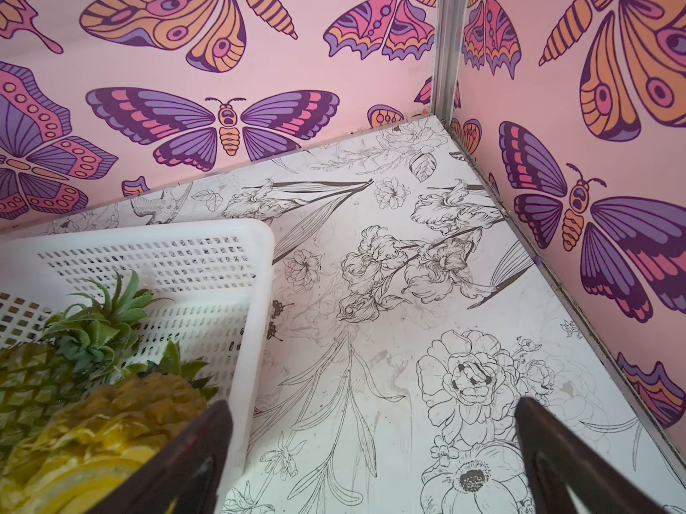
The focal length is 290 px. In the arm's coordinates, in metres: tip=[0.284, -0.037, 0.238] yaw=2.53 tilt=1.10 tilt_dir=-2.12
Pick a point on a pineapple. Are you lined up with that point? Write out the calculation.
Pineapple: at (97, 330)
Spot straight below the gripper: (404, 459)
Offset right in the picture ≈ -0.312 m
Offset up in the picture ≈ 0.100 m
Picture right, in the arm's axes = (cos(yaw), sin(yaw)) = (cos(2.53), sin(2.53)) = (-0.819, 0.574)
Picture up, in the arm's axes = (-sin(yaw), cos(yaw)) = (-0.574, -0.819)
Move = offset right × picture right + offset up × picture up = -0.312 × (-0.819, 0.574) + 0.100 × (-0.574, -0.819) = (0.198, -0.261) m
New position = tip + move = (0.284, -0.037) + (0.198, -0.261) = (0.482, -0.298) m
Distance to move = √(0.198² + (-0.261)²) = 0.328 m
Lined up (within 0.02 m)? 0.328 ≥ 0.02, so no
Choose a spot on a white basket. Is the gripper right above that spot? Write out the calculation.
White basket: at (203, 263)
Spot straight below the gripper: (404, 459)
Offset right in the picture ≈ -0.226 m
Offset up in the picture ≈ 0.180 m
Picture right, in the arm's axes = (cos(yaw), sin(yaw)) = (cos(2.53), sin(2.53)) = (-0.819, 0.574)
Picture up, in the arm's axes = (-sin(yaw), cos(yaw)) = (-0.574, -0.819)
Move = offset right × picture right + offset up × picture up = -0.226 × (-0.819, 0.574) + 0.180 × (-0.574, -0.819) = (0.082, -0.277) m
New position = tip + move = (0.284, -0.037) + (0.082, -0.277) = (0.366, -0.314) m
Distance to move = √(0.082² + (-0.277)²) = 0.289 m
Lined up (within 0.02 m)? 0.289 ≥ 0.02, so no
